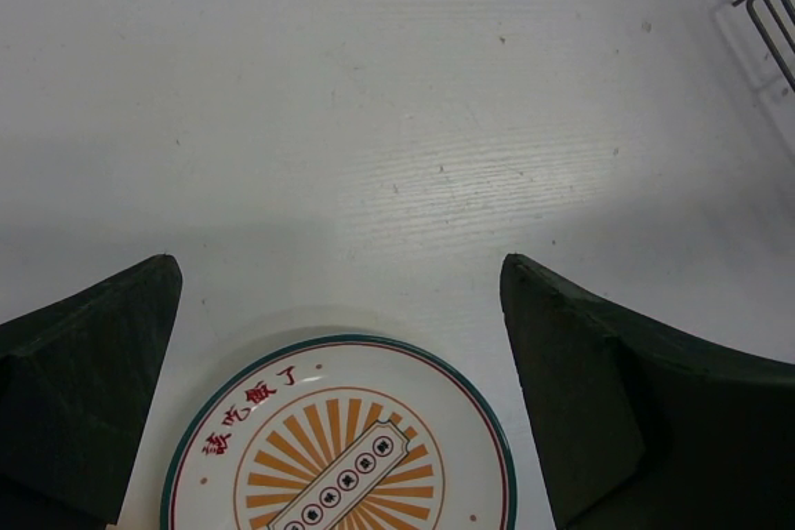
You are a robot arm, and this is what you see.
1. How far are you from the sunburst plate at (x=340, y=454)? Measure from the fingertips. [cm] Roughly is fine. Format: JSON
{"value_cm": 21}
